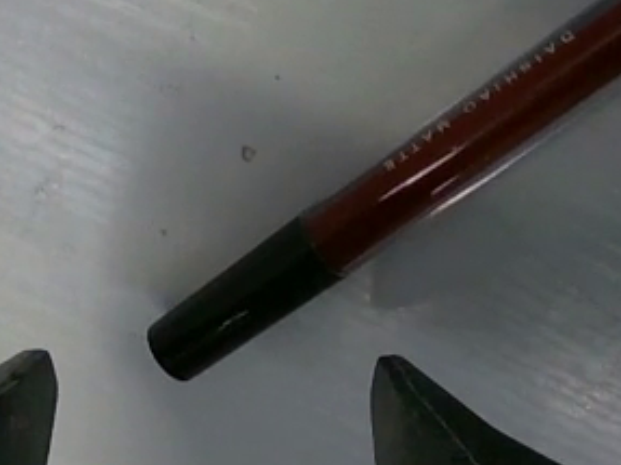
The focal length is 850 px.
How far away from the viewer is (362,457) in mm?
177

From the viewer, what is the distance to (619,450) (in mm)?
172

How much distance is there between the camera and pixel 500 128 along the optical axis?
13.6 centimetres

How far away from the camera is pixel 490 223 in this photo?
153 mm

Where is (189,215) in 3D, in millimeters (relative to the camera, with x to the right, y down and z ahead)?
(-23, -3, 157)

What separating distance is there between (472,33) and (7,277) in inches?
3.89

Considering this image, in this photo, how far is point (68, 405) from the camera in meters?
0.177

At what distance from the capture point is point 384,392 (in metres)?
0.136

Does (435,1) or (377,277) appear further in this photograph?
(377,277)

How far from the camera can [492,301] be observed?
0.160m

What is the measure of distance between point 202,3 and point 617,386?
10.5cm

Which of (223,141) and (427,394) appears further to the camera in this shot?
(223,141)

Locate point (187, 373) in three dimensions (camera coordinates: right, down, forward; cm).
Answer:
(-2.4, 2.7, 15.9)

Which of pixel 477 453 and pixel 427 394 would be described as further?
pixel 427 394

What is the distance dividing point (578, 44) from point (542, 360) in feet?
0.204

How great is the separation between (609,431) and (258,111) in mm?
93

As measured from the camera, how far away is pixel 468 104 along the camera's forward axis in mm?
138

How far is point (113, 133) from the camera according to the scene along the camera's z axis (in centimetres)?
15.1

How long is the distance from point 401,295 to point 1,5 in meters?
0.088

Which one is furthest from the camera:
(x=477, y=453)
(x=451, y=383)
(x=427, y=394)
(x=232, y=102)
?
(x=451, y=383)

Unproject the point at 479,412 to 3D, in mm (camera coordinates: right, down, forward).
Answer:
(33, 36, 170)

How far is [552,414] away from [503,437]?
69 millimetres

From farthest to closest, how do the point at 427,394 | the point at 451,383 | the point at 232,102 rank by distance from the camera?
the point at 451,383
the point at 232,102
the point at 427,394
